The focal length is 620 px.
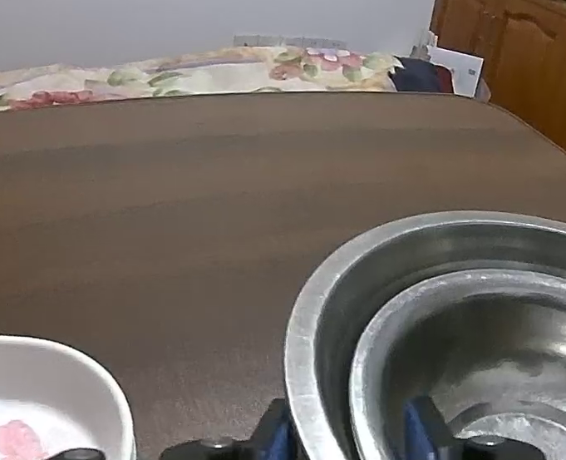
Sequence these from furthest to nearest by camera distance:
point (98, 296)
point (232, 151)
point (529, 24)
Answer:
point (529, 24) → point (232, 151) → point (98, 296)

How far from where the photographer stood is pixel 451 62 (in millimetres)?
2052

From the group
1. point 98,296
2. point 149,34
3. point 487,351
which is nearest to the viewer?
point 487,351

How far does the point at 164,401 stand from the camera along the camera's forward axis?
211mm

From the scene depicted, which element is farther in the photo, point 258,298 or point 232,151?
point 232,151

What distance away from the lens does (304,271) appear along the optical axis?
0.29m

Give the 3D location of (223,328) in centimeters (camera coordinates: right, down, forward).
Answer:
(-2.4, 4.0, 24.8)

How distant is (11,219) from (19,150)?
3.35 inches

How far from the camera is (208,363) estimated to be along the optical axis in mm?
229

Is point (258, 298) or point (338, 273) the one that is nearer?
point (338, 273)

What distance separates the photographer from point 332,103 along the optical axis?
480mm

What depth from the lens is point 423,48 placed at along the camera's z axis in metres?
2.14

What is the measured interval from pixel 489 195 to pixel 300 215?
12.9 cm

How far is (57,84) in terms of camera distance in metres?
1.23

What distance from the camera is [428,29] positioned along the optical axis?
2302 millimetres

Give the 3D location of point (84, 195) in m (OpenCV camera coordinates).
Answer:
(-0.109, -0.020, 0.328)

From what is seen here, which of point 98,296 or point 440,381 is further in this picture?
point 98,296

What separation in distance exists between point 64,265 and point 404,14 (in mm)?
2217

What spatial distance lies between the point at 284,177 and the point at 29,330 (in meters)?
0.18

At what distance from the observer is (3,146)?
37.1cm

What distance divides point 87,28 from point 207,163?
5.998 feet

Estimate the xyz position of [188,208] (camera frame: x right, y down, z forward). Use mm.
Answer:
(-50, -12, 327)

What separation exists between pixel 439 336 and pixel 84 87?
1.17 meters
